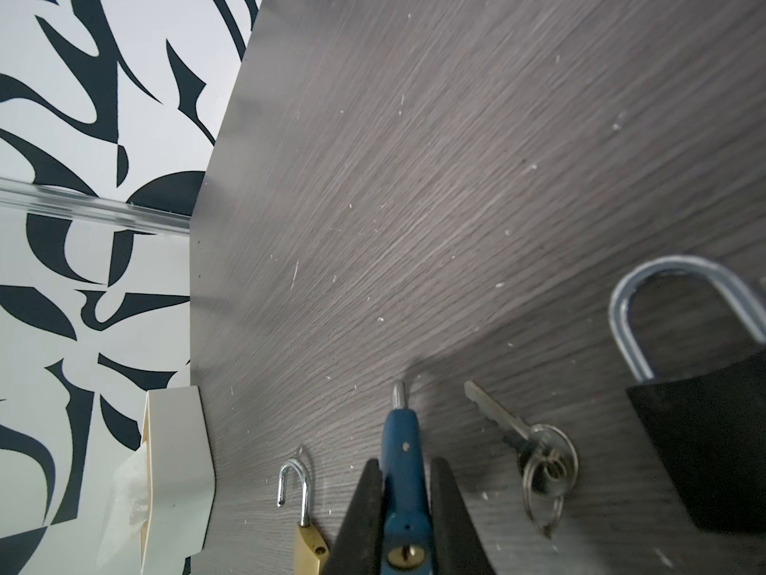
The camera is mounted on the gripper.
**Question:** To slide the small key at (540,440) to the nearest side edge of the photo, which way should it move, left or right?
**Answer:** Right

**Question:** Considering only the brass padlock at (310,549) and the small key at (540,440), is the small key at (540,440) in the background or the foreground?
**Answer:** The foreground

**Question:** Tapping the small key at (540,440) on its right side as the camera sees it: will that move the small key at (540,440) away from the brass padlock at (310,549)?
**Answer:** No

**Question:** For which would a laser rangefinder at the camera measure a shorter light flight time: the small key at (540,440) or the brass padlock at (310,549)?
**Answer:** The small key

